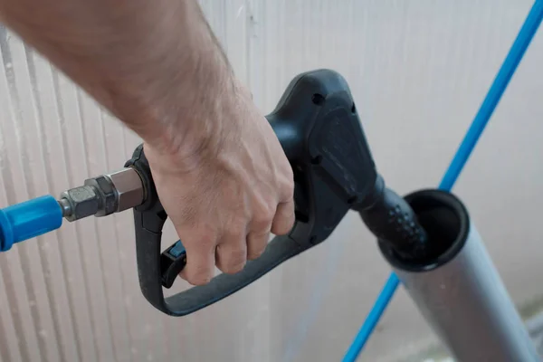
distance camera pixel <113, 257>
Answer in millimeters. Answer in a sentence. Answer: Measured from the camera, pixel <113, 257> is 691 mm away.
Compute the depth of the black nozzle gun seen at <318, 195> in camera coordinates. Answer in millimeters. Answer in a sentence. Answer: In camera coordinates, the black nozzle gun seen at <318, 195> has a depth of 573 mm.
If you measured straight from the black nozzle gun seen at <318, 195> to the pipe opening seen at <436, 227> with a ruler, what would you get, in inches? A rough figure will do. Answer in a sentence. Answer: Between the black nozzle gun seen at <318, 195> and the pipe opening seen at <436, 227>, the distance is 6 in.
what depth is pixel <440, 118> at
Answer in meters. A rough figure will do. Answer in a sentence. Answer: Looking through the camera, pixel <440, 118> is about 0.89 m away.
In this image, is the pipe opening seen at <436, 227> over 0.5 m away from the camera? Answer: yep
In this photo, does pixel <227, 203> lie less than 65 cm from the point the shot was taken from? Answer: yep
